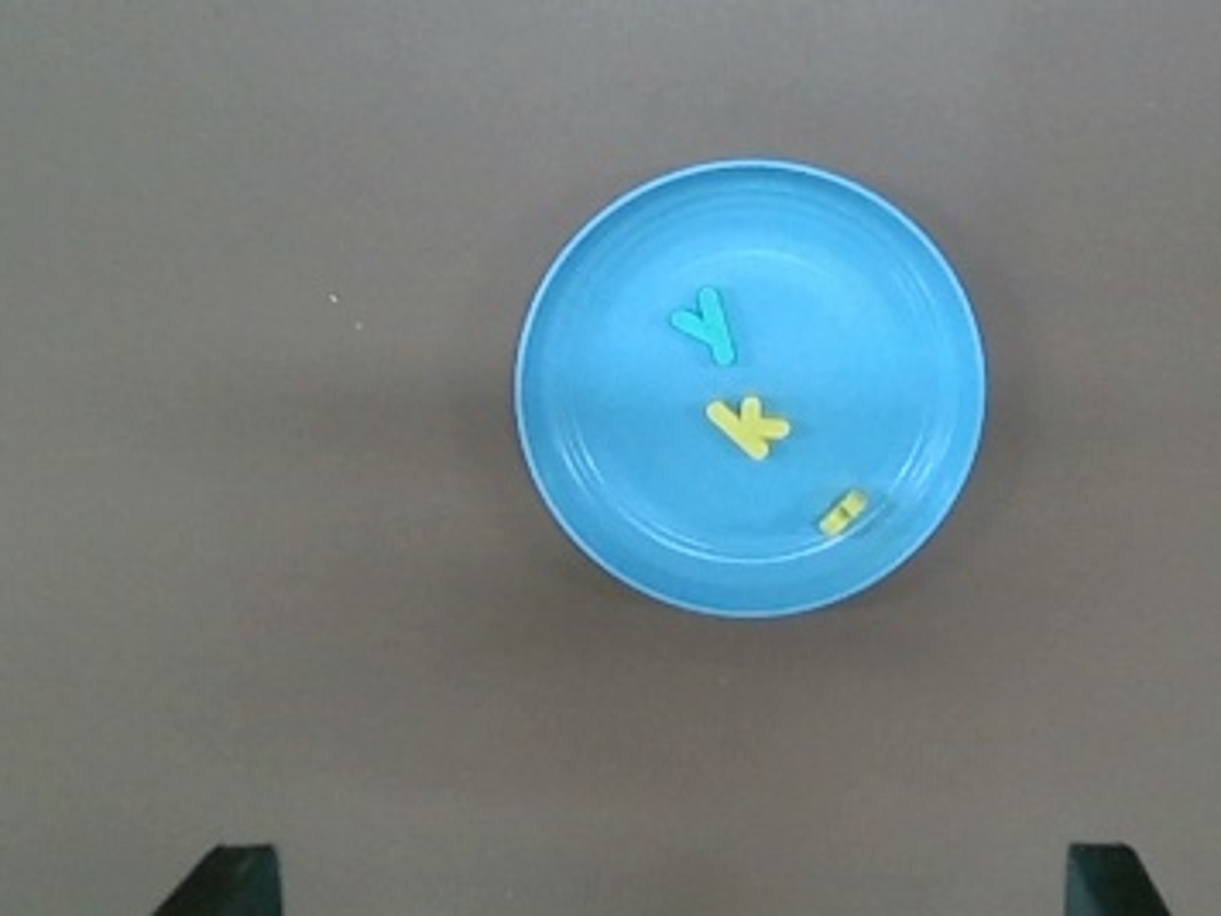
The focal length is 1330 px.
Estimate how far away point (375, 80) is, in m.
0.552
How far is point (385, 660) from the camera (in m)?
0.603
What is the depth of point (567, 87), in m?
0.556
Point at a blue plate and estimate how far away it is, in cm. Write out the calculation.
Position in the image: (745, 372)
Edges: (516, 389), (982, 389)
Size in pixels = 982 - 516 = 466 px
Actual size ≈ 19.7 cm
Depth = focal length * actual size / size in pixels = 1330 * 19.7 / 466 = 56.2 cm
